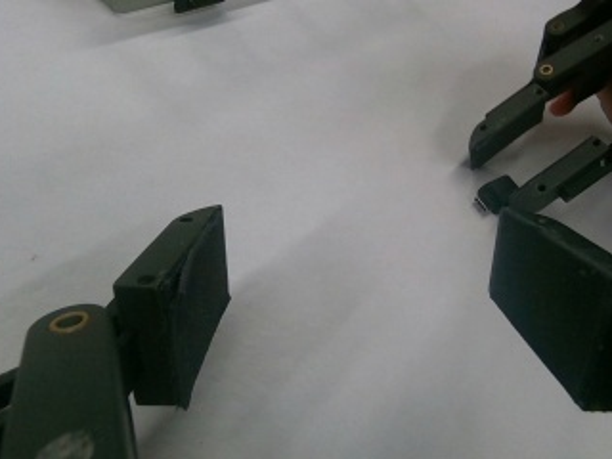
Measured from the camera, pixel [404, 331] is 14.0 centimeters away.
Taking pixel [324, 333] as the reference, pixel [591, 20] is farther away by 5.1 centimeters.
Of pixel [391, 249] and pixel [276, 293], the one with the larger depth is pixel [391, 249].
Pixel [393, 234] is at a depth of 16.1 centimeters.
The range from the camera to pixel [272, 196] is 15.2 centimeters.
Between pixel [393, 234] and pixel [391, 249], the distance is 0.7 centimeters.
